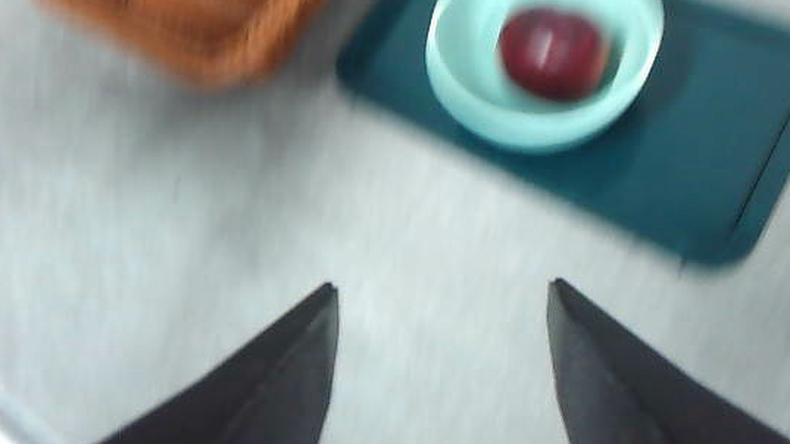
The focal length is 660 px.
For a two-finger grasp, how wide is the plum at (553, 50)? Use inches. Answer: 2.3 inches.
